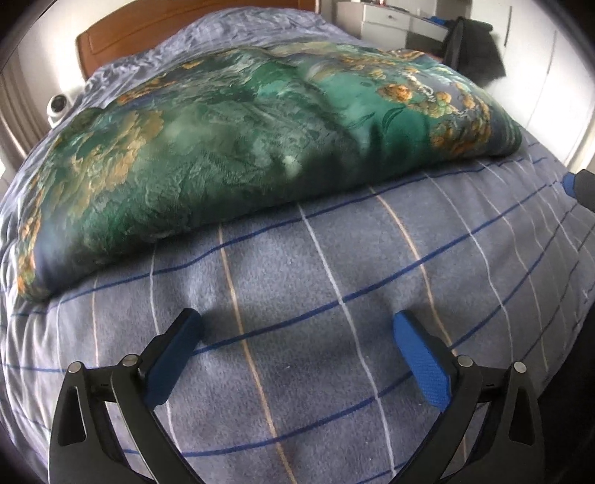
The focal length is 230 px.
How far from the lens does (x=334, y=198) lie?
0.441 feet

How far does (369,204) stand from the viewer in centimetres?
13.1

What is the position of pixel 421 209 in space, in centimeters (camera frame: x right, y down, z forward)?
(7.5, -2.3, 12.3)

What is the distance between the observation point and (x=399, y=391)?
79 mm

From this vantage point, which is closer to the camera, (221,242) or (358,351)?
(358,351)

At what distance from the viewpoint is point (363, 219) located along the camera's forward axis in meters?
0.125

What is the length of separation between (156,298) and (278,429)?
8.7 cm

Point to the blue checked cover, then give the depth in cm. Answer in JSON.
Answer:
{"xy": [335, 335], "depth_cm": 9.3}

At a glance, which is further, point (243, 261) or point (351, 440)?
point (243, 261)

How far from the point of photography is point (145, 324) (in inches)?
3.74

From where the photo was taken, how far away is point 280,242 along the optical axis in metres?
0.119

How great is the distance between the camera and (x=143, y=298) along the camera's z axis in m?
0.102

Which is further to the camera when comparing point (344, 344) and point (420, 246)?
point (420, 246)

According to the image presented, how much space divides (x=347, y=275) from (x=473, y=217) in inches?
3.96

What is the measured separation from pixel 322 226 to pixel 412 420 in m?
0.109

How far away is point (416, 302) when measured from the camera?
0.100 m

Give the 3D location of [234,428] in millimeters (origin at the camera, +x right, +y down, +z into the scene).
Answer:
(-26, 77, 73)
